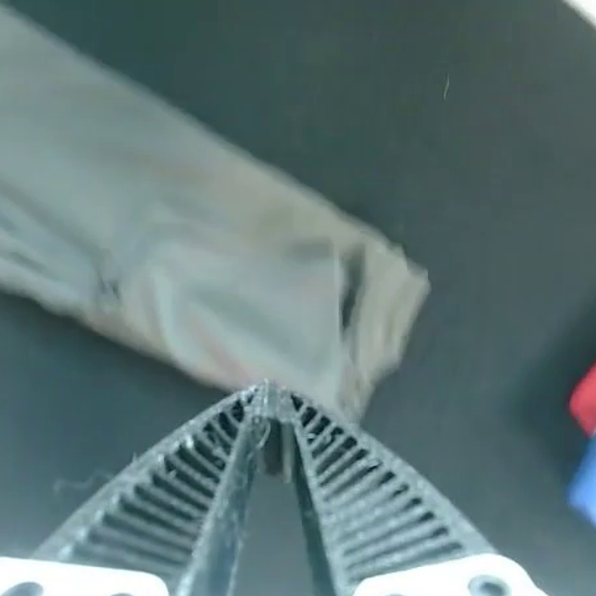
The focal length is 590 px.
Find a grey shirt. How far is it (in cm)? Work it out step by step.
Position in the image: (172, 263)
Opposite edges: (61, 312), (181, 113)
Size in pixels = √((181 - 61)² + (312 - 113)²) = 232 px
Real size ≈ 13.5 cm
Distance = focal length · real size / size in pixels = 590 · 13.5 / 232 = 34.3 cm
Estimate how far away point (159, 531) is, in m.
0.087
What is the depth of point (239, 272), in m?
0.335
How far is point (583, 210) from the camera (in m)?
0.378
